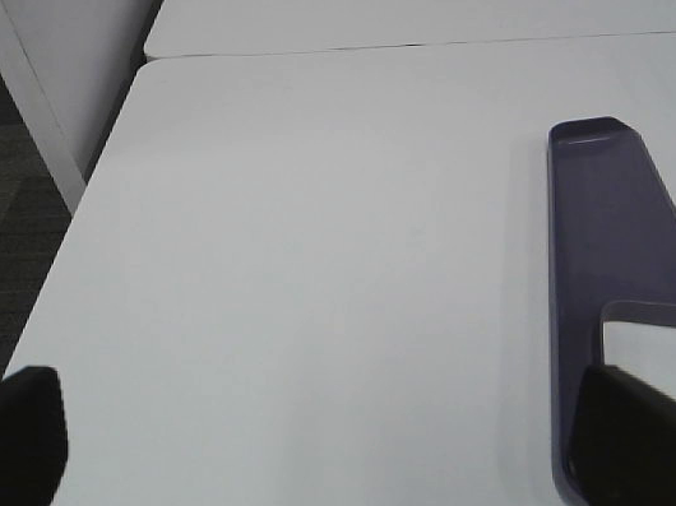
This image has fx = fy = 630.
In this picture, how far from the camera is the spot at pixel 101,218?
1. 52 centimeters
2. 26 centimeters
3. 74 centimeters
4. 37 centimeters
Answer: 1
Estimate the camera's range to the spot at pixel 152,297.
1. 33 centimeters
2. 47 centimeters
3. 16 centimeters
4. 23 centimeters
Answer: 2
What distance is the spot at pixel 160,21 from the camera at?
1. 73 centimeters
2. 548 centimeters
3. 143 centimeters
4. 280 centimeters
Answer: 1
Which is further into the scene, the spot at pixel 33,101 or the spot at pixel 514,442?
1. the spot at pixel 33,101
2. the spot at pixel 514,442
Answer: 1
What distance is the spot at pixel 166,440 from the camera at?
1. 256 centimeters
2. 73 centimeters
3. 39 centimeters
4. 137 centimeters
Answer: 3
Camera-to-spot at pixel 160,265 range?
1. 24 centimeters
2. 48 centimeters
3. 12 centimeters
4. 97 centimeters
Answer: 2
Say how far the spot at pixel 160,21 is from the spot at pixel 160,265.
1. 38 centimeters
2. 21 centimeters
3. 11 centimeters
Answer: 1
